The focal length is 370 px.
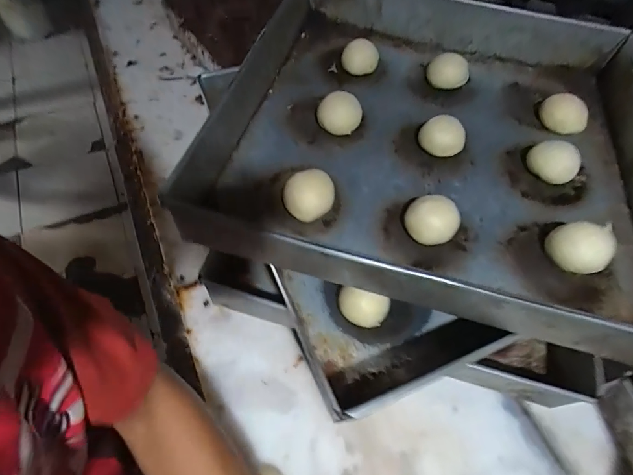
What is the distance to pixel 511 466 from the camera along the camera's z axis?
42.4 centimetres

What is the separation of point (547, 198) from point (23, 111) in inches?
97.04

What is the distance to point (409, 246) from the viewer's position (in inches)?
12.70

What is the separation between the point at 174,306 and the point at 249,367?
14.0 centimetres

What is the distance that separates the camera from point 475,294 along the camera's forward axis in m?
0.257

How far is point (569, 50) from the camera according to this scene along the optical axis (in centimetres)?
46.2

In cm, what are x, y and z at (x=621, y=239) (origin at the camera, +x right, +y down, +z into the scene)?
(28.2, 0.2, 33.9)

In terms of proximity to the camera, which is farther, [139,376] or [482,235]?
[482,235]

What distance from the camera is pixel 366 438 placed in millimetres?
428

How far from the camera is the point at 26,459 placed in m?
0.211

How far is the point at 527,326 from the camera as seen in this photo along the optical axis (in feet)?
0.886

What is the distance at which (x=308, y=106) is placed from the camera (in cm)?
41.4

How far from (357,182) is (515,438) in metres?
0.366

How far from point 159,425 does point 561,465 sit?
0.450 metres

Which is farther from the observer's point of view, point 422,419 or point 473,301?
point 422,419

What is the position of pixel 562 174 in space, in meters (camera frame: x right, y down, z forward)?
(0.249, -0.063, 0.371)

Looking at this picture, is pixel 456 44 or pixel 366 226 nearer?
pixel 366 226

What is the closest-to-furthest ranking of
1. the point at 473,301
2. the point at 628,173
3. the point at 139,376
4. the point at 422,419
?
1. the point at 473,301
2. the point at 139,376
3. the point at 628,173
4. the point at 422,419

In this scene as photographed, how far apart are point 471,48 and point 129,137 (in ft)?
1.912

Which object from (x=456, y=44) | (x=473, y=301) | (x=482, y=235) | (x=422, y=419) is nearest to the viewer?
(x=473, y=301)

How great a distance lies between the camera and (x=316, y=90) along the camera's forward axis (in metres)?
0.414

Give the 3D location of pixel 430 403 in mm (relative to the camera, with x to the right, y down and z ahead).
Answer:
(140, 203, 448)

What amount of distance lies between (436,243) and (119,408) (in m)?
0.298
